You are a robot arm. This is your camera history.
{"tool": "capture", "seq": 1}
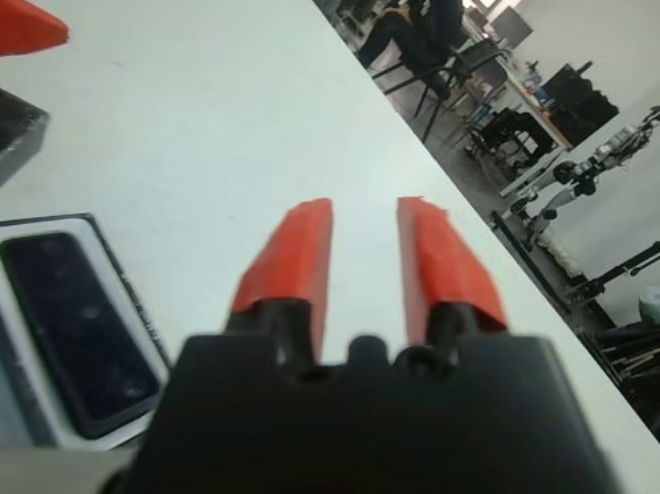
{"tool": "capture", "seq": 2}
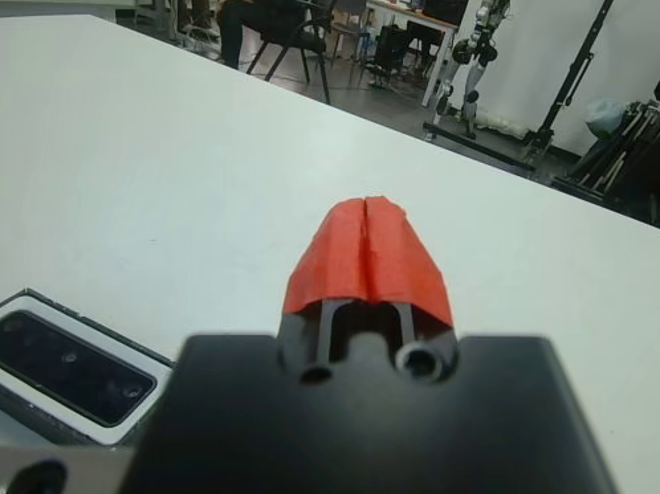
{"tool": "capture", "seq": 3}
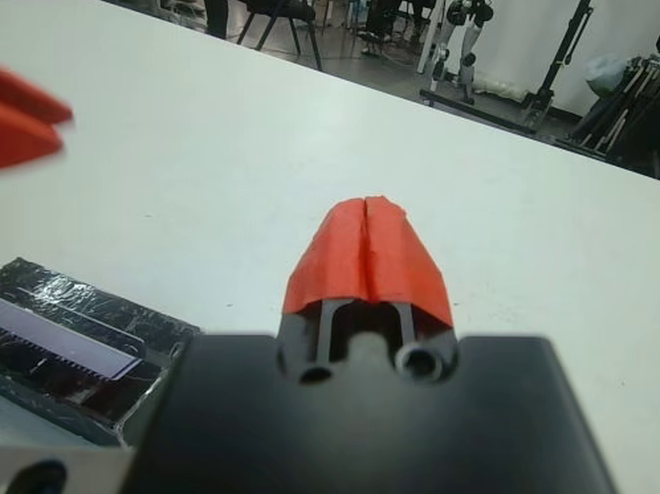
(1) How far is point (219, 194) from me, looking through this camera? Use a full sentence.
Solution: The distance between the camera and point (219, 194) comes out to 34 centimetres.
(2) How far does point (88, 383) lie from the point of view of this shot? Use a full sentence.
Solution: In this image, the depth of point (88, 383) is roughly 18 centimetres.
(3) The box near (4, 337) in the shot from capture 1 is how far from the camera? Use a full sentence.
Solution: The box near (4, 337) in the shot from capture 1 sits 15 centimetres from the camera.
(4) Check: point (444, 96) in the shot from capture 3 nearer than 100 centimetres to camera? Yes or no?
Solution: No
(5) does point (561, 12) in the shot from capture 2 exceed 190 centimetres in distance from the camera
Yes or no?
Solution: Yes
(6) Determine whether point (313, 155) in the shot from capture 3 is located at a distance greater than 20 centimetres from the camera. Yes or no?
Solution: Yes
